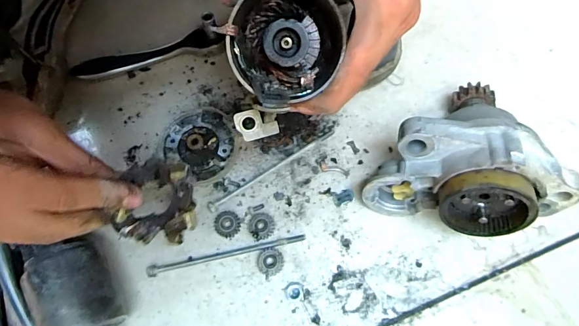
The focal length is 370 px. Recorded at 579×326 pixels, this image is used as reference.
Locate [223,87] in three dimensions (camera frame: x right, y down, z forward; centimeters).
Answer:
(-6.3, -7.2, 35.1)

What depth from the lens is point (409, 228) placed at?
0.30m

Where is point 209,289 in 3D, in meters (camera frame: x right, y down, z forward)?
(-0.063, 0.099, 0.289)

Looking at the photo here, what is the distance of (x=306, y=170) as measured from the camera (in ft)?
1.06

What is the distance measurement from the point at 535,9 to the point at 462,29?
8.5cm

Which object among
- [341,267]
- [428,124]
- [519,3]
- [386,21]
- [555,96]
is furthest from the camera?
[519,3]

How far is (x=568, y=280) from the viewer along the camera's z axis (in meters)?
0.28

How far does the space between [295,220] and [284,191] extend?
26 millimetres

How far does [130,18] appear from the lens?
0.39m

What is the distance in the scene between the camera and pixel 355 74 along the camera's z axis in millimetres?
197

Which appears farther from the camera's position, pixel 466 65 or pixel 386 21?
pixel 466 65

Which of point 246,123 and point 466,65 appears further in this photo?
point 466,65

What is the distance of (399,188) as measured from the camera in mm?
283

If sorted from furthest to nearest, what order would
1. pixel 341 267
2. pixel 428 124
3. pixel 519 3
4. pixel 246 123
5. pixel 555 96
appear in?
pixel 519 3 → pixel 555 96 → pixel 341 267 → pixel 428 124 → pixel 246 123

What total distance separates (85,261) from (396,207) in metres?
0.23

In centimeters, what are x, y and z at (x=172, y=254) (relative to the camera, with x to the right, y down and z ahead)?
(-9.5, 7.5, 29.9)

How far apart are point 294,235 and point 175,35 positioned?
0.24 meters

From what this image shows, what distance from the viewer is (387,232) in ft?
0.99

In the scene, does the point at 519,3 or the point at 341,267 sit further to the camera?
the point at 519,3

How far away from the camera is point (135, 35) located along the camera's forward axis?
1.245 ft

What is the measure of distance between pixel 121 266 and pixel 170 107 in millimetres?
147

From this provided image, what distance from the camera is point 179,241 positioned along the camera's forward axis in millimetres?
244

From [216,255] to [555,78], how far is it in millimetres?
354
